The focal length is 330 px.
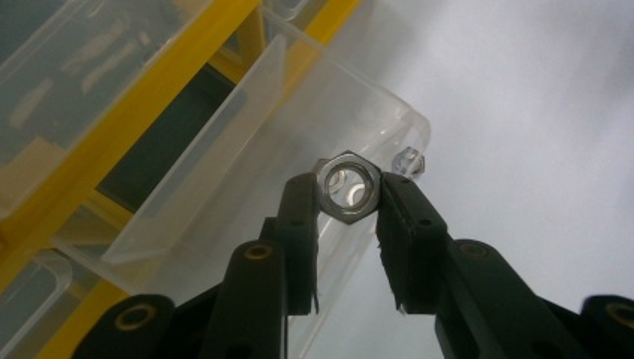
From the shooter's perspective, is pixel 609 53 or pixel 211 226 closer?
pixel 211 226

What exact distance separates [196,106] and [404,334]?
20.7 cm

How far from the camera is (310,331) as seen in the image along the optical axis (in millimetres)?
210

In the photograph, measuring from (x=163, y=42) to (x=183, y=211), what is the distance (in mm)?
108

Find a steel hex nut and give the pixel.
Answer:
[347, 186]

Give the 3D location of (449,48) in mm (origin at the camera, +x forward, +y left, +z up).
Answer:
(260, -106, 106)

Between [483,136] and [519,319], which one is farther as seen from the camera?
[483,136]

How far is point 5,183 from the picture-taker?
0.296 feet

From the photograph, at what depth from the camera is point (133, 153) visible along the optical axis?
0.21 meters

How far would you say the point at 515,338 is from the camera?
43 mm

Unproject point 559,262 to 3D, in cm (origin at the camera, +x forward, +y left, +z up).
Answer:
(24.0, -18.1, -6.2)

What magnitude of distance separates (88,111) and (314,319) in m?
0.17

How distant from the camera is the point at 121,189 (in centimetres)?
20.1

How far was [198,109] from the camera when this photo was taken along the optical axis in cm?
21.6

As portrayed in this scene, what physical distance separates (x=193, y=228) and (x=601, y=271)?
299 millimetres

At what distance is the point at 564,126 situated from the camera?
0.26 meters

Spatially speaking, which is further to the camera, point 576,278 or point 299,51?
point 576,278

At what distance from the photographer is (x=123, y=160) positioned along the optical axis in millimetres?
204
